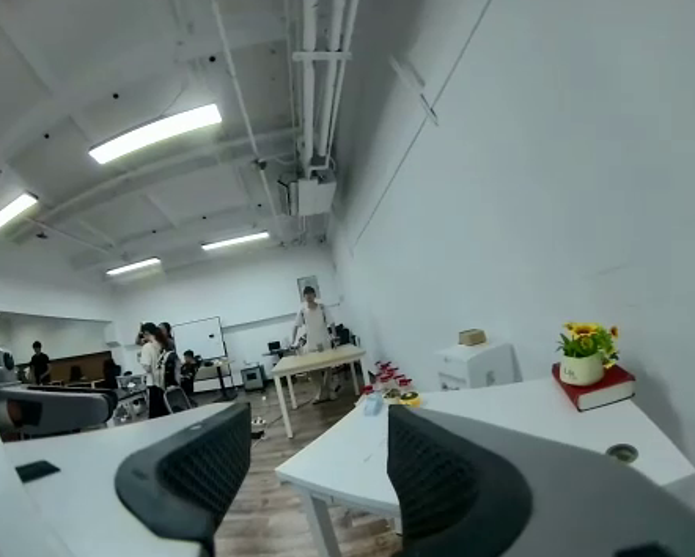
Prompt: distance camera the surface at x=392, y=131
Response: 1.77 meters

Prompt: Find the distance between the surface at x=392, y=131 and the surface at x=430, y=272.
Response: 1.16 meters

Prompt: The surface at x=121, y=203 is how far from the camera?
Response: 2.77 meters

Prompt: Does the surface at x=340, y=76 sit beyond the 0.8 meters mark from the camera?
Response: Yes

